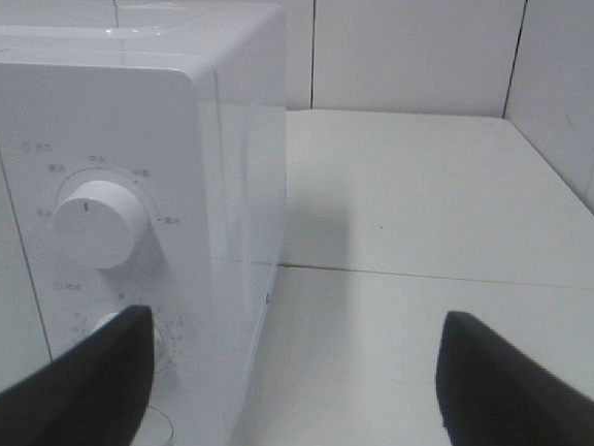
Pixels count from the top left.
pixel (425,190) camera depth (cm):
68.3
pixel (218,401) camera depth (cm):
29.2
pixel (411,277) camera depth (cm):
51.5
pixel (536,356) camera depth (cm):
9.1
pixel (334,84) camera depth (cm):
95.7
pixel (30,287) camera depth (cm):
26.3
